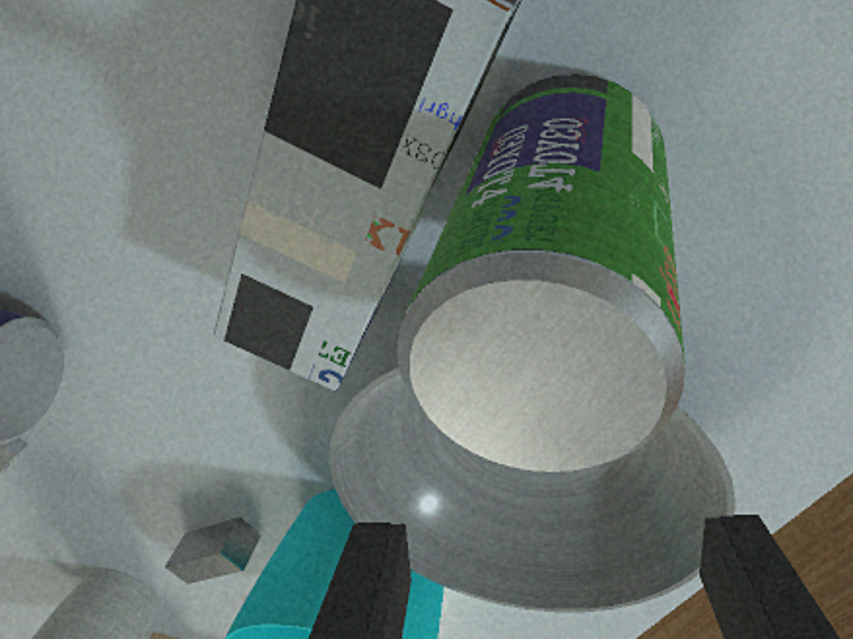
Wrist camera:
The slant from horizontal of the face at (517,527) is 41 degrees.
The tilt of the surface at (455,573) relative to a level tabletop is 63 degrees.
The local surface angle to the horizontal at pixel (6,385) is 90 degrees.
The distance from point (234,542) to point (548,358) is 35 centimeters.
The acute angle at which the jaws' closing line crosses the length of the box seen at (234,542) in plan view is 30 degrees.
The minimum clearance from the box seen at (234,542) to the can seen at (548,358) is 29 centimeters.
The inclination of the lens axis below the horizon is 49 degrees.
